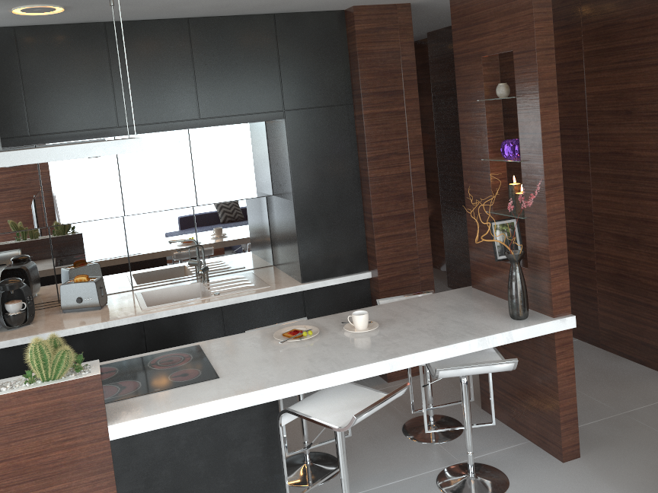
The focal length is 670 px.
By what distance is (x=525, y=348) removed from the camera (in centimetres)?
370

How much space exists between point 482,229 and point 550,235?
1.87 feet

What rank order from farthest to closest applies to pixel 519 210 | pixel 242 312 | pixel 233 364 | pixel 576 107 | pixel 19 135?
pixel 576 107 → pixel 242 312 → pixel 19 135 → pixel 519 210 → pixel 233 364

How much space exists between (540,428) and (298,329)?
1386 mm

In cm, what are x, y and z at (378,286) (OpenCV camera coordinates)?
(33, 27, 463)

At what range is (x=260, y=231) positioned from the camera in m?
5.09

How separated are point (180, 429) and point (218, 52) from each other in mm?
2300

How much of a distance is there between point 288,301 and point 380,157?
1.14 metres

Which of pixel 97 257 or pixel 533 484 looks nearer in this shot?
pixel 533 484

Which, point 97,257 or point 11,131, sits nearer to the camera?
point 11,131

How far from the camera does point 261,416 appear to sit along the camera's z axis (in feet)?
10.3

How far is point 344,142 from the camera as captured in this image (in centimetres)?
451

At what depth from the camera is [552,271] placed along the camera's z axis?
11.1 feet

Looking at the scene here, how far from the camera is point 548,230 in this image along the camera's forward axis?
334cm

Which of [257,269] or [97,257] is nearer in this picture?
[97,257]

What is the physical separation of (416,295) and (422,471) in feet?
3.33

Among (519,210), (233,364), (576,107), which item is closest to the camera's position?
(233,364)

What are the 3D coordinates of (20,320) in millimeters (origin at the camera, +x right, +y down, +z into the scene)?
(-1887, 452, 4121)

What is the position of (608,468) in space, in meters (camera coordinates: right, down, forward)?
(1.38, 1.09, 3.50)

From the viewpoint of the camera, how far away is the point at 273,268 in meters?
5.07

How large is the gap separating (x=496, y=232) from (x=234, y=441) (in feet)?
5.84

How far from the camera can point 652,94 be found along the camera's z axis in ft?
13.5

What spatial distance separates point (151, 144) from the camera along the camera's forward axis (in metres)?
4.52
